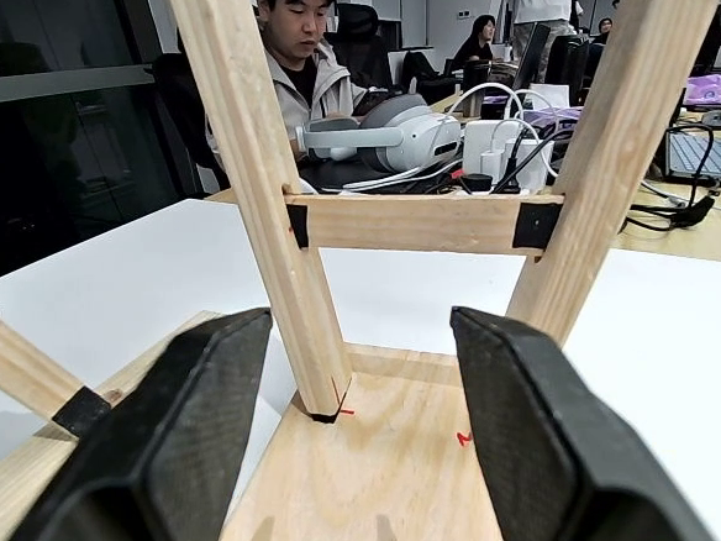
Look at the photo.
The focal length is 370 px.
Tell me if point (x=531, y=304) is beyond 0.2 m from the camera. No.
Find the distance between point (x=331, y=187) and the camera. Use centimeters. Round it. 63 cm.
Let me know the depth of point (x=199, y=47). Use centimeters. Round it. 15 cm.
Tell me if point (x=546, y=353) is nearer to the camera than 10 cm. Yes.
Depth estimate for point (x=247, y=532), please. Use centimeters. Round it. 15 cm.
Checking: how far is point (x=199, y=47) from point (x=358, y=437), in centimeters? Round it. 19 cm.
